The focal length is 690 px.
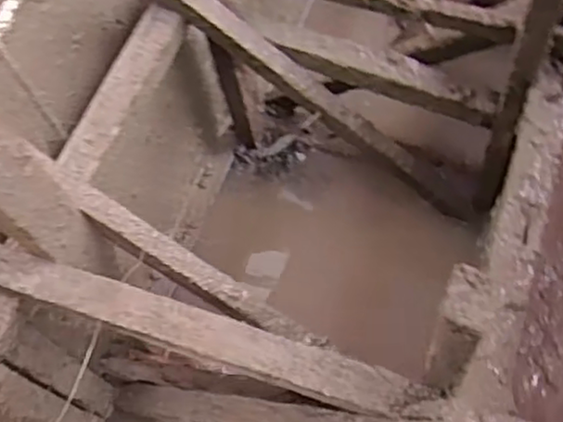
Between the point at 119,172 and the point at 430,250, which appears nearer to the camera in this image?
the point at 119,172

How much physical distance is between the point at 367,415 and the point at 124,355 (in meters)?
0.583

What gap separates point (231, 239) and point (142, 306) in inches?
23.89

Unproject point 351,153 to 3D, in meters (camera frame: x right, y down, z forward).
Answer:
(0.135, -0.112, 1.352)

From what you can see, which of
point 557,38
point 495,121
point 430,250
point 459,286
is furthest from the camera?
point 430,250

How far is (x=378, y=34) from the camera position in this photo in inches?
67.32

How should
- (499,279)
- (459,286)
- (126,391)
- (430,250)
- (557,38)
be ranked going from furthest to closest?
(430,250), (126,391), (557,38), (499,279), (459,286)

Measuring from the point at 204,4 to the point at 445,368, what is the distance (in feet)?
2.130

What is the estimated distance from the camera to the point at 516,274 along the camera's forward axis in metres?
0.788

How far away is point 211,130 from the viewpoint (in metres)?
1.362

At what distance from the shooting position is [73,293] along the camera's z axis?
2.655 feet

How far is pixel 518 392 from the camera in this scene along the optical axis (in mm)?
819

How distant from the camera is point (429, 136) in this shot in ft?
4.969

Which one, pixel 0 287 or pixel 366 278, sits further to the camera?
pixel 366 278

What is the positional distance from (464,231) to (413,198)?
4.58 inches

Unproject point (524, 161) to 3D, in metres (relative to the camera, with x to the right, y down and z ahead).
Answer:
(0.301, -0.061, 0.858)

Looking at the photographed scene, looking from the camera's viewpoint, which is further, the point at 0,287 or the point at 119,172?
the point at 119,172

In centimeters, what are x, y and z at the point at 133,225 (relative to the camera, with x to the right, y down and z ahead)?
(-18.7, 1.9, 87.6)

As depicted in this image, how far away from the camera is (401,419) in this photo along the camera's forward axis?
68.9 centimetres

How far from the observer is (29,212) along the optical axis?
2.472 feet

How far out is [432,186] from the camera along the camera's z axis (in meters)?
1.325

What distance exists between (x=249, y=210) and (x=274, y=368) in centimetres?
66.9

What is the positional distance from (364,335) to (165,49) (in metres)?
0.720
